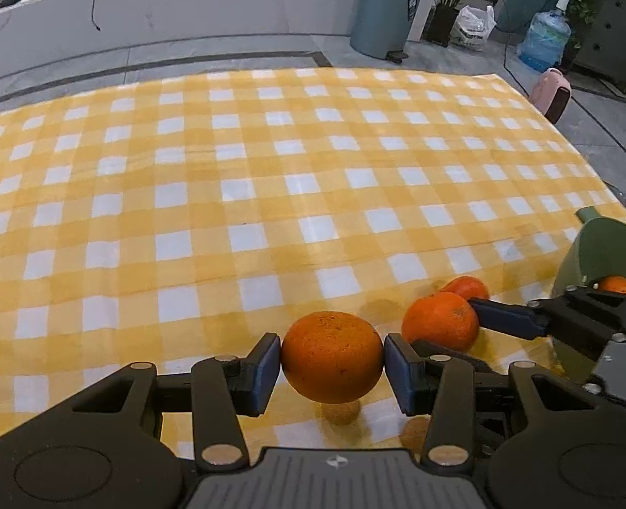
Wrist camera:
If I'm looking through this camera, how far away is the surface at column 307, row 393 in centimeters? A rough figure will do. Approx. 15 cm
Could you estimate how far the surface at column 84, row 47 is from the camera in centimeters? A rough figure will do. Approx. 123 cm
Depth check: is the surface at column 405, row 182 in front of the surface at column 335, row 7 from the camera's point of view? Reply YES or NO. YES
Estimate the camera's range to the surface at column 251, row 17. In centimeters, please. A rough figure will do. Approx. 142 cm
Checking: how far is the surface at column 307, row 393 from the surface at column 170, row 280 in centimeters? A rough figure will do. Approx. 18 cm
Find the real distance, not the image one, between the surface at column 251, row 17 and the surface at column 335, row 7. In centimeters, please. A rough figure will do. Approx. 38 cm
